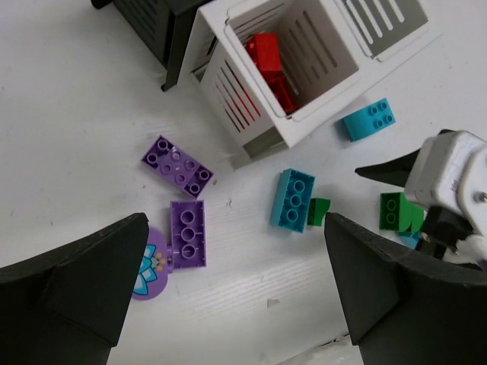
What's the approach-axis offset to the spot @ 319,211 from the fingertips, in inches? 4 inches
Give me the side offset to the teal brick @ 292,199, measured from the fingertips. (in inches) 2 inches right
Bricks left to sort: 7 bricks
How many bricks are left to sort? 7 bricks
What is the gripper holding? The gripper isn't holding anything.
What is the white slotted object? A plastic basket
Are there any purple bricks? Yes, there are
